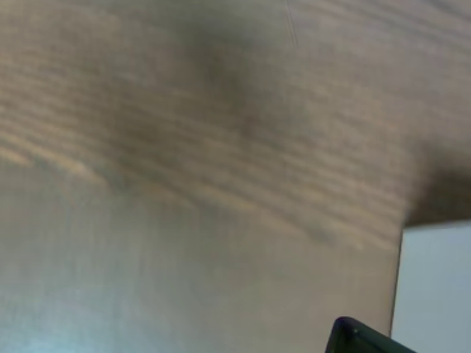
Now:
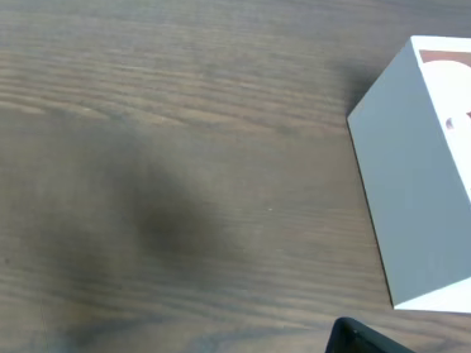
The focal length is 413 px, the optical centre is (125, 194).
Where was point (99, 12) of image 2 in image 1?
[121, 5]
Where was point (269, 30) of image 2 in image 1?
[343, 70]
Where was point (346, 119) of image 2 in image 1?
[402, 228]
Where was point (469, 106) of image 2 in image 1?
out of view
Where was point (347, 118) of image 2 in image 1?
[404, 226]
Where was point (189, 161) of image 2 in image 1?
[192, 259]
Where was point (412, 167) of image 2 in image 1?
out of view
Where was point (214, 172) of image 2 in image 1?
[219, 279]
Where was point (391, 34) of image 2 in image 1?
out of view
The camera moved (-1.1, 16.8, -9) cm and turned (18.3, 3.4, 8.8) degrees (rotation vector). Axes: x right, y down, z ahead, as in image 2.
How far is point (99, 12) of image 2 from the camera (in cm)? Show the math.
Match in image 1: (121, 5)
Lens distortion: small
Corrected for the turn = (121, 5) rotated by (-18.3, -3.4, -8.8) degrees = (81, 152)
Shift in y = 152 - 12 = 140 px
Pixels from centre = 152 - 194 = -42 px
Depth = (focal length × move down - pixels from centre × move ahead) / shift = (413 × 16.8 - (-42) × (-9)) / 140 = (6938.4 - 378) / 140 = 6560.4 / 140 = 46.9 cm
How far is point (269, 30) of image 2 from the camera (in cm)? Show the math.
Match in image 1: (343, 70)
Lens distortion: small
Corrected for the turn = (343, 70) rotated by (-18.3, -3.4, -8.8) degrees = (292, 179)
Shift in y = 179 - 30 = 149 px
Pixels from centre = 179 - 194 = -15 px
Depth = (focal length × move down - pixels from centre × move ahead) / shift = (413 × 16.8 - (-15) × (-9)) / 149 = (6938.4 - 135) / 149 = 6803.4 / 149 = 45.7 cm
